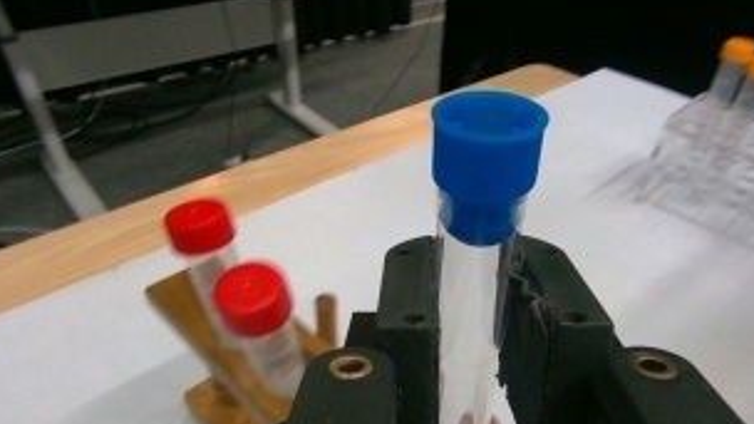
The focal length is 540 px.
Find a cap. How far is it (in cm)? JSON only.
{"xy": [254, 296], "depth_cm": 14.9}
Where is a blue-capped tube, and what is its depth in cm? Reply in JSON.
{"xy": [489, 122], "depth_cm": 7.0}
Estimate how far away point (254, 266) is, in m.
0.156
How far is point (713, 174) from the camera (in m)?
0.400
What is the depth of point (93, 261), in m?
0.383
